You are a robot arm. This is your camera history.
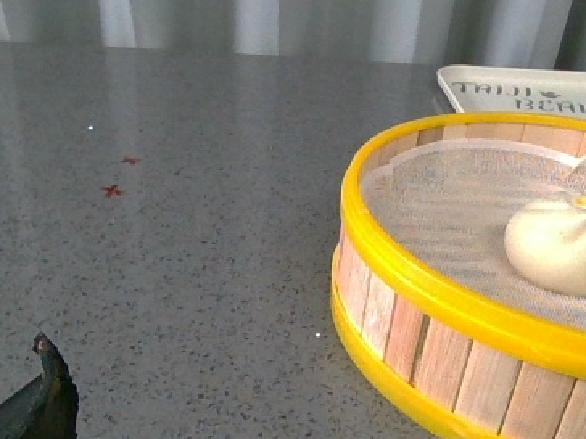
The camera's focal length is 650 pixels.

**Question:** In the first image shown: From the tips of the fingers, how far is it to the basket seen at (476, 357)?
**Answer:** Approx. 14.2 cm

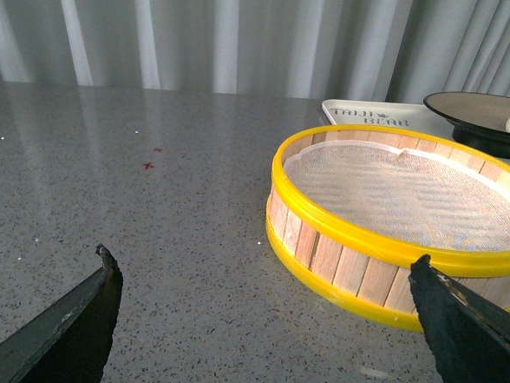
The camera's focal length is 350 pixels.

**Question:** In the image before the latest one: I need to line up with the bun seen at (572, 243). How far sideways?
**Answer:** Right: 12.0 cm

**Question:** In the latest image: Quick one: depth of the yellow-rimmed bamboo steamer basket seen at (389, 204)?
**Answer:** Approx. 31.8 cm

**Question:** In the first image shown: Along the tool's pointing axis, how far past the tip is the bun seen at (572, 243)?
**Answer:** Approx. 17.0 cm

